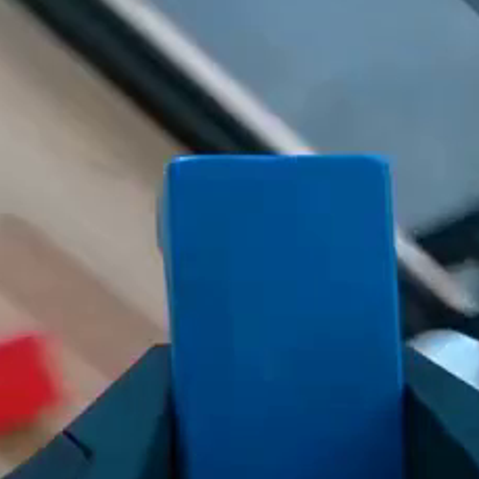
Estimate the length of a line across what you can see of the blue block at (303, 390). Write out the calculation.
True span ≈ 2.9 cm
Edge pixels: (175, 398), (400, 385)
Span in the image = √((400 − 175)² + (398 − 385)²) = 225 px
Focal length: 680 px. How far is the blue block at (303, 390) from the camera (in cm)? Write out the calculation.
Depth = focal length × true span ÷ span in the image = 680 × 2.9 ÷ 225 = 8.8 cm
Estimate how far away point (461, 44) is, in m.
1.62
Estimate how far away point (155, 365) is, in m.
0.10
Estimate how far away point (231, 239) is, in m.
0.09
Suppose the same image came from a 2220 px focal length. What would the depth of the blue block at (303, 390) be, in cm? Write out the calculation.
Depth = focal length × true span ÷ span in the image = 2220 × 2.9 ÷ 225 = 28.6 cm
